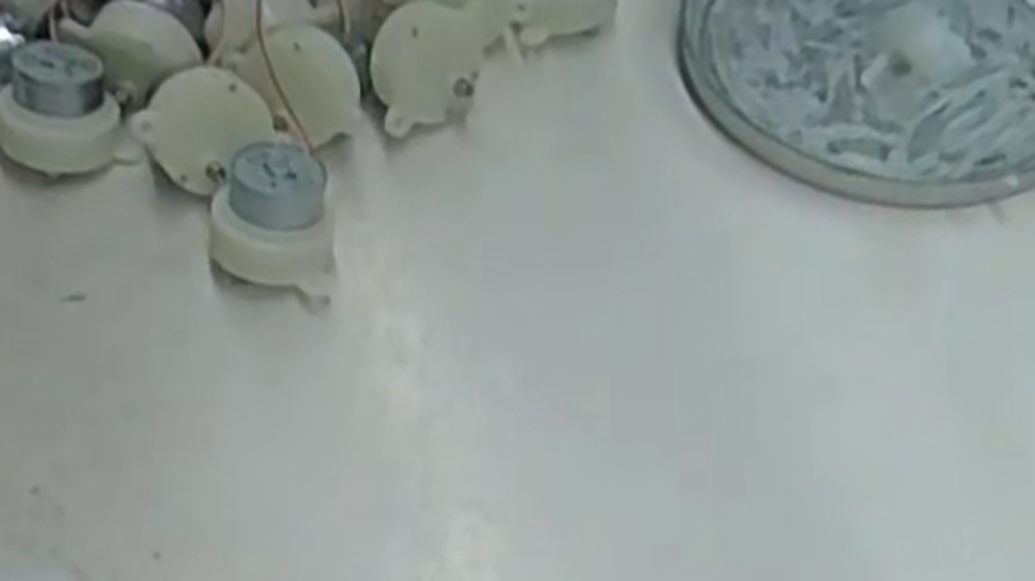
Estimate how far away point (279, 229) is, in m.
0.328
